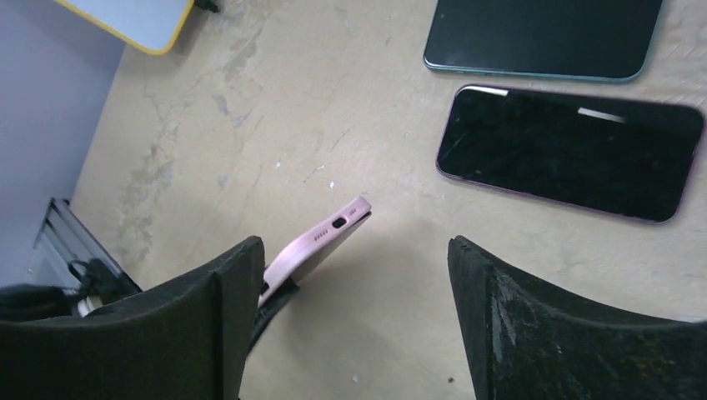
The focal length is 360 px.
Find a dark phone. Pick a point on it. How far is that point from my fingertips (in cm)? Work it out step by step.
Where the fingertips would meet: at (356, 243), depth ≈ 15.0 cm
Dark phone: at (595, 153), depth ≈ 22.2 cm
Ahead = object depth − fingertip depth = 22.2 − 15.0 = 7.2 cm
Right of the fingertips ≈ 14.7 cm
Down from the fingertips ≈ -4.8 cm
Straight-line distance = √(ahead² + right² + down²) = √(7.2² + 14.7² + (-4.8)²) = 17.1 cm
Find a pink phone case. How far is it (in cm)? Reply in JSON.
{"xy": [313, 246], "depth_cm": 19.4}
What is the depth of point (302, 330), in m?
0.325
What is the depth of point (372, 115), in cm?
31.6
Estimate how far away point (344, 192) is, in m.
0.320
